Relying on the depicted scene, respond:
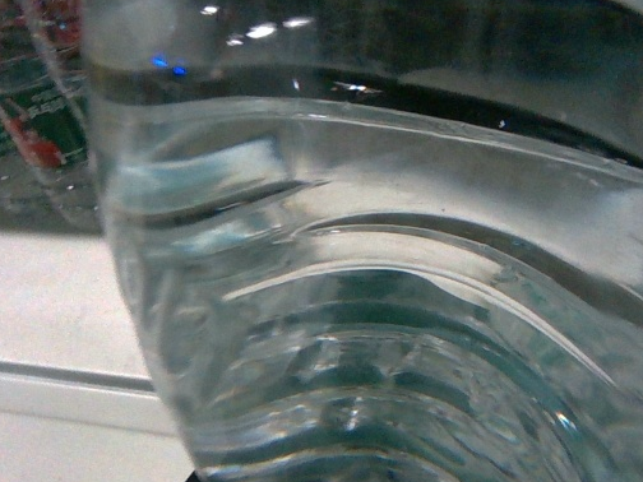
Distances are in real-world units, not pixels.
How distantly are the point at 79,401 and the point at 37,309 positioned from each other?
2.88 inches

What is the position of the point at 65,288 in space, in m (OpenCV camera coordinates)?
(-0.166, 0.031, 0.342)

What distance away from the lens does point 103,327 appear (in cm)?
31.2

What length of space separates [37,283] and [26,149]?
0.289 ft

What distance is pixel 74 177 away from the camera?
0.340 m

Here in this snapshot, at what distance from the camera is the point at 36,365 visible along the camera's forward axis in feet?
0.984

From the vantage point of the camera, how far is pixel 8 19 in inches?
10.91

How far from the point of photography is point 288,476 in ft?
0.265

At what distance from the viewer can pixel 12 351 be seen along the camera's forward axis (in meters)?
0.309

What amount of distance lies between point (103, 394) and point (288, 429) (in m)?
0.233

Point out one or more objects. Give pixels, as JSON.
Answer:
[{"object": "water bottle", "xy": [412, 348]}]

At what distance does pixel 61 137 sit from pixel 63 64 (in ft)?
0.153

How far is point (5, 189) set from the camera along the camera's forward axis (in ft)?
1.255

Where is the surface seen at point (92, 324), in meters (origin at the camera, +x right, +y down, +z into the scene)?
(-0.138, 0.051, 0.315)

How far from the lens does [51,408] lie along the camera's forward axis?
0.306 metres
